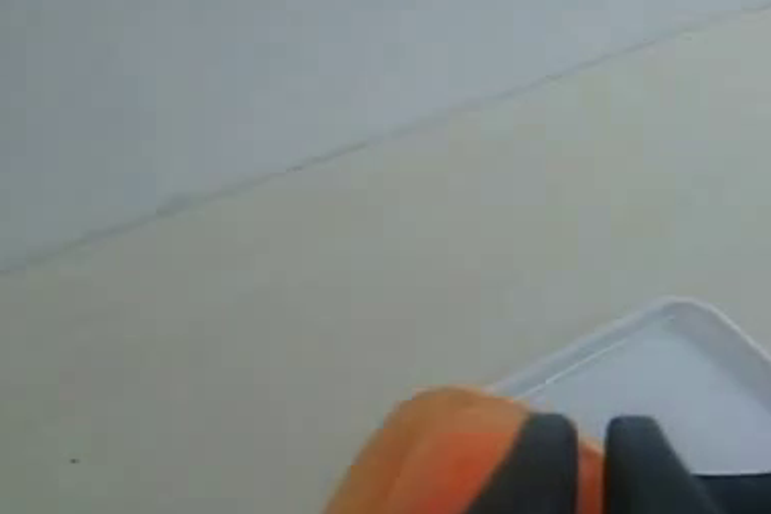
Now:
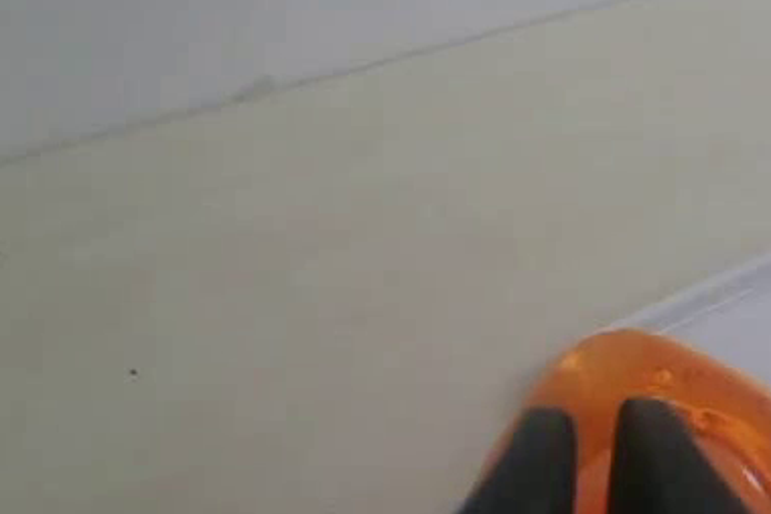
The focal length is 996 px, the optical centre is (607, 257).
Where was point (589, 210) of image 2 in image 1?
[480, 280]
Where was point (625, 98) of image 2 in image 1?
[513, 178]
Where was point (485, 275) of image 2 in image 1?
[387, 345]
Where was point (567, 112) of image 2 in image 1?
[459, 195]
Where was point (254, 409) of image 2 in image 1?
[180, 480]
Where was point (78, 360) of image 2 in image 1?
[21, 450]
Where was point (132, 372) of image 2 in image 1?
[70, 456]
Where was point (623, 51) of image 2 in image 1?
[511, 137]
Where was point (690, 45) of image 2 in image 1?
[572, 126]
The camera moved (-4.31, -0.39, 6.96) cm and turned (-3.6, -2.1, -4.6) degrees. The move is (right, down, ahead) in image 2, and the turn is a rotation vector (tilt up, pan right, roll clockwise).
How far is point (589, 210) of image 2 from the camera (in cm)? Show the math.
In image 1: (480, 280)
Lens distortion: small
Corrected for the turn = (480, 280) rotated by (3.6, 2.1, 4.6) degrees = (518, 209)
Disparity in x = 518 - 589 = -71 px
Pixels from centre = 518 - 607 = -89 px
Depth = (focal length * move right - pixels from centre * move ahead) / disparity = (996 * (-4.31) - (-89) * 6.96) / (-71) = (-4292.76 - (-619.44)) / (-71) = -3673.32 / (-71) = 51.7 cm
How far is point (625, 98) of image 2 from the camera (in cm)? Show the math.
In image 1: (513, 178)
Lens distortion: small
Corrected for the turn = (513, 178) rotated by (3.6, 2.1, 4.6) degrees = (558, 109)
Disparity in x = 558 - 625 = -67 px
Pixels from centre = 558 - 607 = -49 px
Depth = (focal length * move right - pixels from centre * move ahead) / disparity = (996 * (-4.31) - (-49) * 6.96) / (-67) = (-4292.76 - (-341.04)) / (-67) = -3951.72 / (-67) = 59.0 cm
